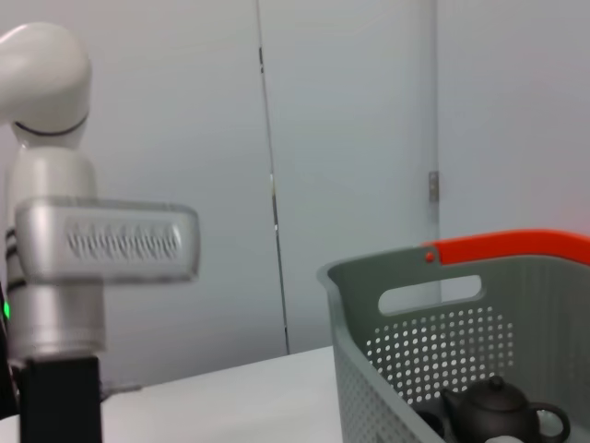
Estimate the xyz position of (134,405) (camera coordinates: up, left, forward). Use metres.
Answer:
(-0.212, 0.196, 0.662)

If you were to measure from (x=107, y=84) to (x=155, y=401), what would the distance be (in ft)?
1.294

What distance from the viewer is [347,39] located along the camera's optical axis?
0.743 m

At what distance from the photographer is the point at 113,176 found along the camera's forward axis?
741mm

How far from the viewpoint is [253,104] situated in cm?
74.5

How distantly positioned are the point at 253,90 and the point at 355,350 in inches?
17.36

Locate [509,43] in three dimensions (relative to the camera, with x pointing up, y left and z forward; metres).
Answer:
(0.193, -0.222, 0.599)

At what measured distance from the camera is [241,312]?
0.824 m

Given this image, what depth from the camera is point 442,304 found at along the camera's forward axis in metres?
0.544

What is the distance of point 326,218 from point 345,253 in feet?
0.204

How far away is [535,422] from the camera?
0.519 m

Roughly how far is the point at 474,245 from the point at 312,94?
0.332 metres

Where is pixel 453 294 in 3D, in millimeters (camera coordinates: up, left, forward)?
(-101, -222, 817)

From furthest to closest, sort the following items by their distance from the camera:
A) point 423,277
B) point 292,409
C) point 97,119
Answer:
point 97,119, point 292,409, point 423,277

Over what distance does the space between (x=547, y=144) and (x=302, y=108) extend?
1.048 feet

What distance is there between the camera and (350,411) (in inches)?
17.85

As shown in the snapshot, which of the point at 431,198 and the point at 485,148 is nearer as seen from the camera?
the point at 485,148

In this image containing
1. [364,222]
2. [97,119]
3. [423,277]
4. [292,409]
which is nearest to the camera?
[423,277]

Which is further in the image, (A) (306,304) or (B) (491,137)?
(A) (306,304)

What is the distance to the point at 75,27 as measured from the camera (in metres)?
0.684

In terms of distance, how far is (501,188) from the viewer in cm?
64.7

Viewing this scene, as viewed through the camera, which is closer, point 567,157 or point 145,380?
point 567,157

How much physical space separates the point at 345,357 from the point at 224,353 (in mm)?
427
